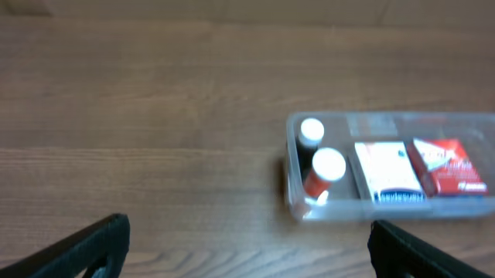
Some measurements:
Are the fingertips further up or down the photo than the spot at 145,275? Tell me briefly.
The fingertips are further up in the photo.

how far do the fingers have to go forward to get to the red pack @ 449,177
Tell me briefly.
It's 212 millimetres.

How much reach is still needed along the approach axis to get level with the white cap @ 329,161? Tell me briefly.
Approximately 154 millimetres.

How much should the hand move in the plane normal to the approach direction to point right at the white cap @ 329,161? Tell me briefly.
The gripper should go 84 millimetres right and 64 millimetres down.

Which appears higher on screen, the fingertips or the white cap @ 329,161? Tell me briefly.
In the 2D image, the white cap @ 329,161 appears higher than the fingertips.

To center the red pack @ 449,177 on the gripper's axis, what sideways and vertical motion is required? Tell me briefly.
The gripper should go 275 millimetres right and 124 millimetres down.

